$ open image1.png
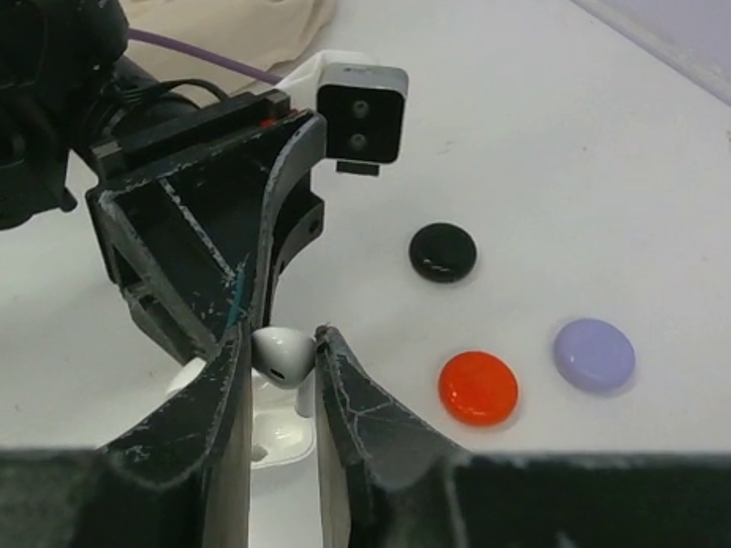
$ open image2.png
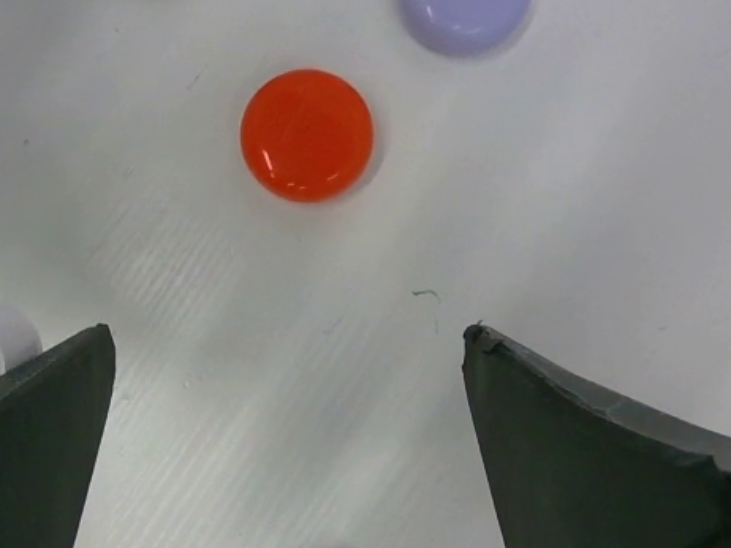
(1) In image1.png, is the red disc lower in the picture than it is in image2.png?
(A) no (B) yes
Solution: B
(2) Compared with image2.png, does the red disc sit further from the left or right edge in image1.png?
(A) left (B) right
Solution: A
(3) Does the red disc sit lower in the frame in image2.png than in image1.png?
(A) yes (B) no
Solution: B
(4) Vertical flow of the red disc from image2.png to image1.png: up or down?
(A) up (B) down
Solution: B
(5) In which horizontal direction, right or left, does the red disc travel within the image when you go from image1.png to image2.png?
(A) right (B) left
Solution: B
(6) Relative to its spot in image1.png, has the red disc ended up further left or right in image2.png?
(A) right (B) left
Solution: B
